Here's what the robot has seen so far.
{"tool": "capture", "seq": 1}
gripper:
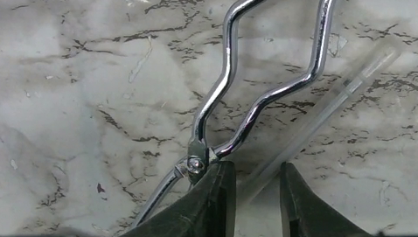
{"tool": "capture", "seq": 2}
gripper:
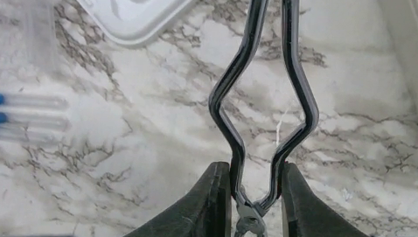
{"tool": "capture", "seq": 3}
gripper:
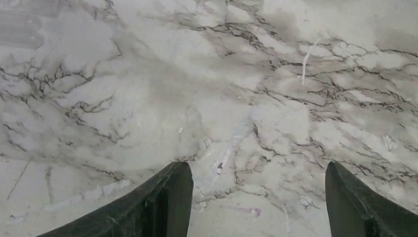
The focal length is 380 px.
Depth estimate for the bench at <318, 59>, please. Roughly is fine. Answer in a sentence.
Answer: That's 27 centimeters.
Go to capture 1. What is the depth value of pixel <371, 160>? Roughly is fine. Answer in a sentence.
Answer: The depth is 14 centimeters.
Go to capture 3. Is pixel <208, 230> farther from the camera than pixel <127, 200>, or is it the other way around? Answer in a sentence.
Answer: Pixel <208, 230> is the farther one.
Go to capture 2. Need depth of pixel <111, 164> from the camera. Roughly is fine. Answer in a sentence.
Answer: The camera is 38 centimeters from pixel <111, 164>.
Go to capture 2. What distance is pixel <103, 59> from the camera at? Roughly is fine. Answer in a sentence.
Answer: Its depth is about 40 centimeters.
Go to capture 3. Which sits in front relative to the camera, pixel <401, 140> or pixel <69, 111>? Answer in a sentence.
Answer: It's pixel <401, 140>.
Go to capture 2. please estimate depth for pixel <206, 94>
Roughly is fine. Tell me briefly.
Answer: About 36 centimeters from the camera.
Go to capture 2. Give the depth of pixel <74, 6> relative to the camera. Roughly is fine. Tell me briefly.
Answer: Looks like 42 centimeters.
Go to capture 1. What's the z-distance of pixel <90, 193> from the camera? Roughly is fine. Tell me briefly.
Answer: Somewhere near 18 centimeters.
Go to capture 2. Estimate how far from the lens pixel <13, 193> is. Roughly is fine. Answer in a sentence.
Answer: That's 40 centimeters.
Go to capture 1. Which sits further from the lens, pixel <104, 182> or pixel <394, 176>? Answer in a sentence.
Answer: I think pixel <104, 182>.
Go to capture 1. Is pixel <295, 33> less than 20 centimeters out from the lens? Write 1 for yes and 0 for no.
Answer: 1
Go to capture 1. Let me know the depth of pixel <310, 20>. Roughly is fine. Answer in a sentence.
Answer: That's 13 centimeters.
